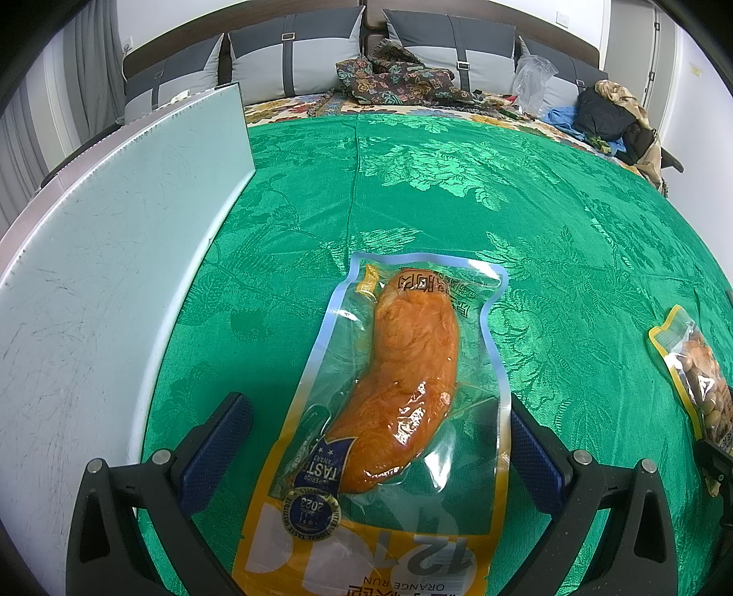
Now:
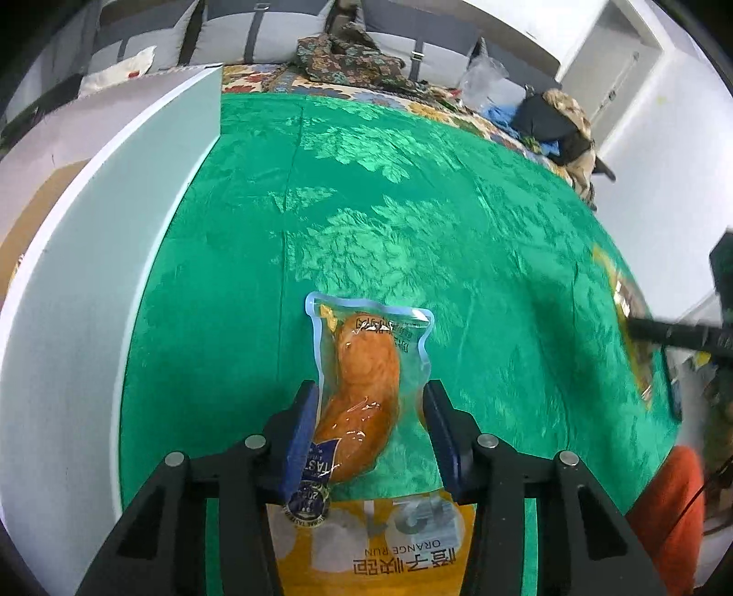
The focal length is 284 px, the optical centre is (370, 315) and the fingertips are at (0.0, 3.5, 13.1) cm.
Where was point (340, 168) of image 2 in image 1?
[418, 196]
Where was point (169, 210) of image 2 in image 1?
[187, 273]
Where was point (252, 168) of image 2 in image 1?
[297, 208]
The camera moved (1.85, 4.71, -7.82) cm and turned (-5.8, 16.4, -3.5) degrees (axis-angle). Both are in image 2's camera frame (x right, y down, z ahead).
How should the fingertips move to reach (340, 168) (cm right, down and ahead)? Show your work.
Same point in image 1: (418, 196)
Lens distortion: too large to triangulate
Estimated depth ~ 28.2 cm
Right of the camera ~ -3.3 cm
Down from the camera ~ -16.2 cm
Offset = (right, down, depth) - fingertips = (-3.3, -16.2, 28.2) - (0.0, 3.5, 13.1) = (-3.3, -19.7, 15.1) cm
Would the fingertips close on that exact spot? no
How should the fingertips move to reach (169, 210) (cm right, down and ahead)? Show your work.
Same point in image 1: (187, 273)
Lens distortion: too large to triangulate
Estimated depth ~ 18.2 cm
Right of the camera ~ -16.9 cm
Down from the camera ~ -8.8 cm
Offset = (right, down, depth) - fingertips = (-16.9, -8.8, 18.2) - (0.0, 3.5, 13.1) = (-16.9, -12.3, 5.1) cm
Would the fingertips close on that exact spot? no
